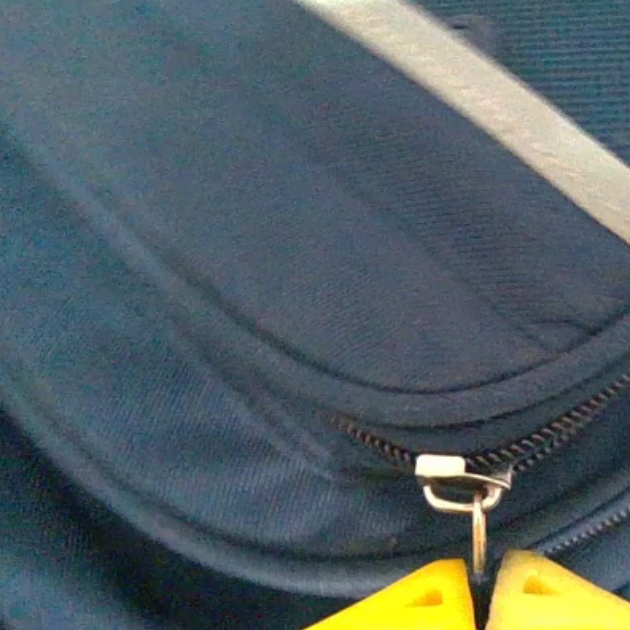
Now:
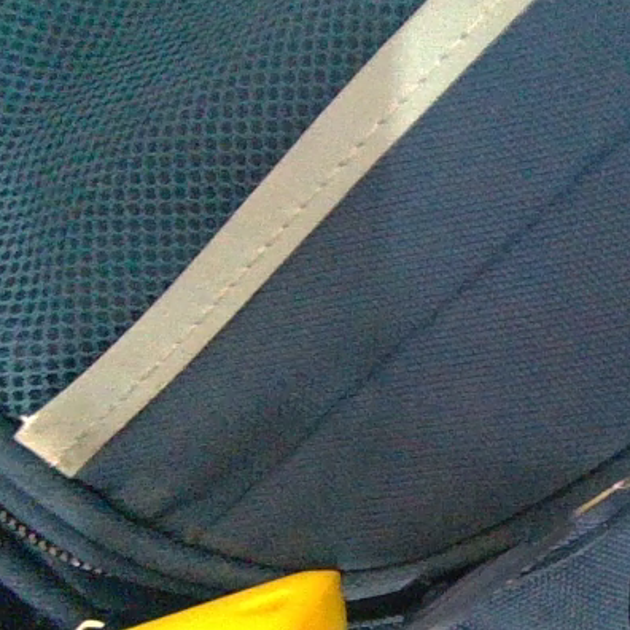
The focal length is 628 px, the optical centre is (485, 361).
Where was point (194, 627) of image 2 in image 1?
on the gripper
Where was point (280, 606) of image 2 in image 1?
on the gripper
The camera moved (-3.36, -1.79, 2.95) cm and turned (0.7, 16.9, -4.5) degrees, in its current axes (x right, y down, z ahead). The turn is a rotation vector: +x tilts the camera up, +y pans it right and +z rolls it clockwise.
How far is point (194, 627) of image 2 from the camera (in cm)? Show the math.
Same point in image 1: it moves with the camera, so can't triangulate
Depth ~ 7.3 cm
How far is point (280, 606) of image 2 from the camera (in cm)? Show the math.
Same point in image 1: it moves with the camera, so can't triangulate
Depth ~ 7.7 cm
